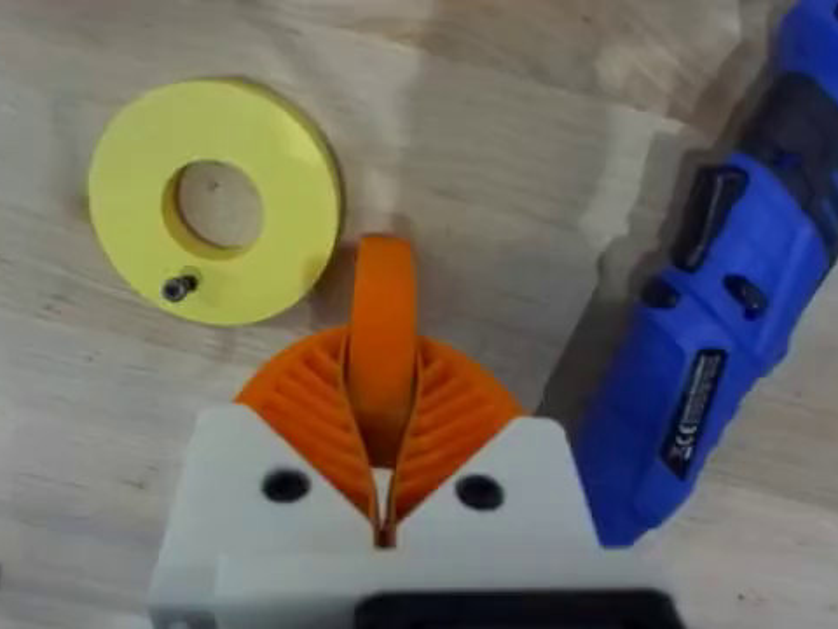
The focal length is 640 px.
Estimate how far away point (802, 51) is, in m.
0.190
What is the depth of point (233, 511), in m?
0.133
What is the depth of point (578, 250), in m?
0.244
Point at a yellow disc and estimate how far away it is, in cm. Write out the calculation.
Position in the image: (201, 121)
Edges: (91, 202), (339, 202)
Size in pixels = 339 - 91 = 248 px
True size ≈ 8.8 cm
Depth = focal length × true size / size in pixels = 640 × 8.8 / 248 = 22.7 cm
